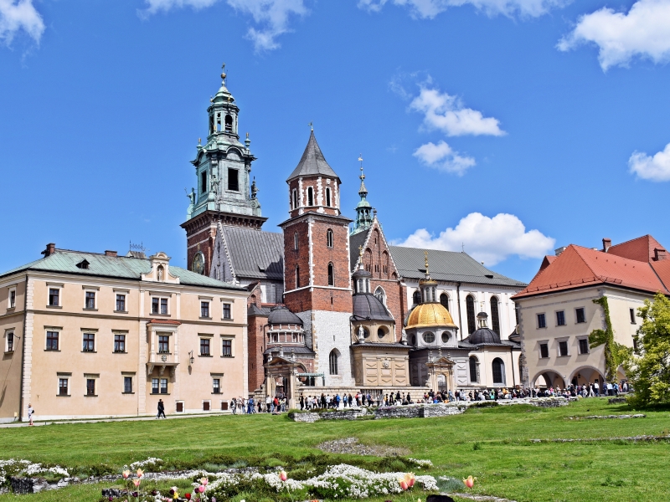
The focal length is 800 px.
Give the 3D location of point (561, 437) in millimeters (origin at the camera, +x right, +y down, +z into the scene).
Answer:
(7117, 5881, 25062)

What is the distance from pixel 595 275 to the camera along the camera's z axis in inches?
2314

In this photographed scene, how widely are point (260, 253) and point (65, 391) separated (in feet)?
104

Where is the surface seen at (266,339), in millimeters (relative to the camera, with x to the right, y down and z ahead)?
(-5674, 7345, 66312)

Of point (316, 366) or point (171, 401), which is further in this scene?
point (316, 366)

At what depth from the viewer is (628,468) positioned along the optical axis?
17297 mm

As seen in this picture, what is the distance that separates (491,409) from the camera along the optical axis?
3906cm

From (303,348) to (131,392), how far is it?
1897 centimetres

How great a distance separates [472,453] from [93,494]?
34.0 ft

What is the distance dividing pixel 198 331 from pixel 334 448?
28734 mm

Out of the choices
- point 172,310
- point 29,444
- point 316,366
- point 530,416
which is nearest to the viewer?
point 29,444

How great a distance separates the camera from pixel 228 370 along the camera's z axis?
55.6 metres

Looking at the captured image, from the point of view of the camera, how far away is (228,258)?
7444 cm

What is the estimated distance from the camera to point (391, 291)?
261 ft

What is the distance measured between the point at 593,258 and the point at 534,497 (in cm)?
5125

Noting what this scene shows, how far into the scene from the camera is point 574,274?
60594mm

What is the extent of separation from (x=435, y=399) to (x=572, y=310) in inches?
508

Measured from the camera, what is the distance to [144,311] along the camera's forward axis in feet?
172

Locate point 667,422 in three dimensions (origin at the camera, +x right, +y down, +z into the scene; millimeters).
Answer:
(11424, 5877, 27375)

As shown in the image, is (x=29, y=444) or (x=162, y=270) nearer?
(x=29, y=444)

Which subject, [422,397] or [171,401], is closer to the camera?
[171,401]

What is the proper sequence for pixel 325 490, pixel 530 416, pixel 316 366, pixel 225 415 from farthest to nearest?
pixel 316 366 > pixel 225 415 > pixel 530 416 > pixel 325 490

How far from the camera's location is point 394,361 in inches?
2803
